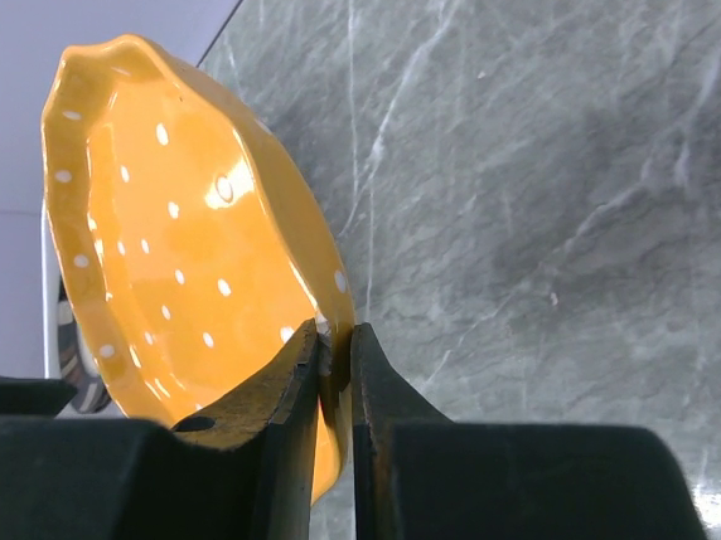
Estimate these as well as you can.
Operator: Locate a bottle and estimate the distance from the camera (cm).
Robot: Not in frame.
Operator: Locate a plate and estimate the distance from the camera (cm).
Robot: (182,236), 20 centimetres
